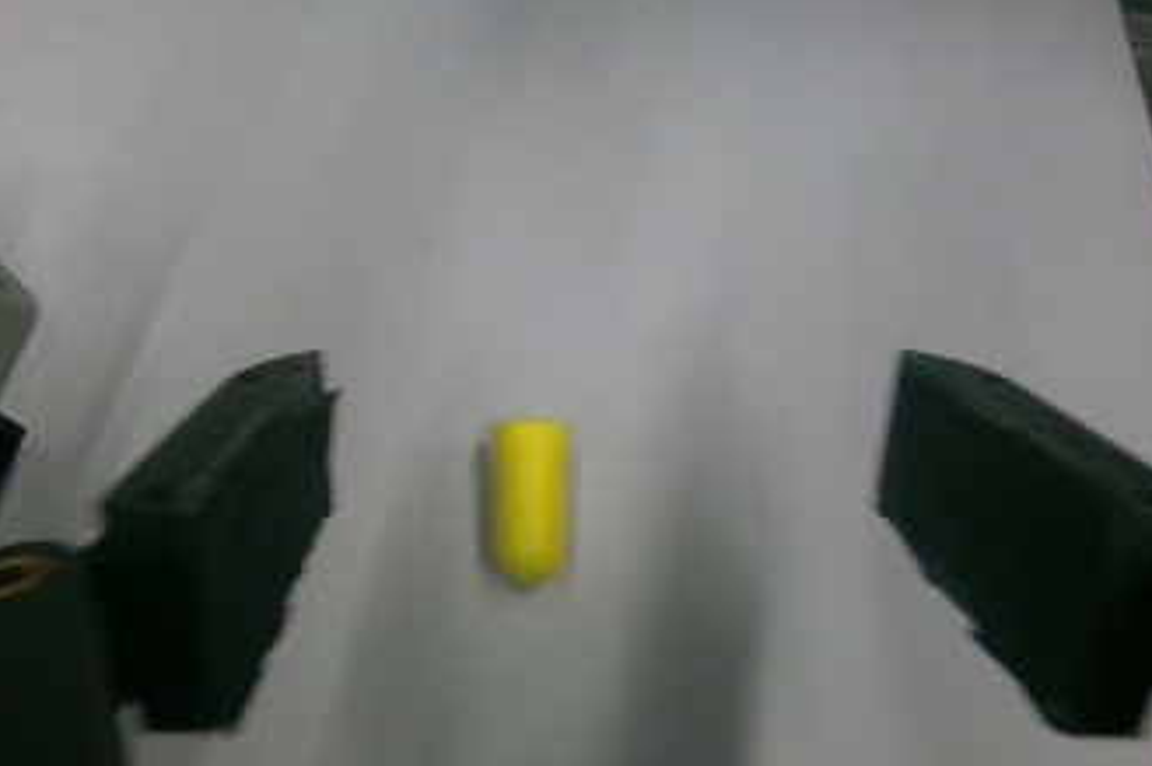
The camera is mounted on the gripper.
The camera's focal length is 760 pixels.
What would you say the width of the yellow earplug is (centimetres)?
about 1.1 centimeters
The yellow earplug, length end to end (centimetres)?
about 2.6 centimeters
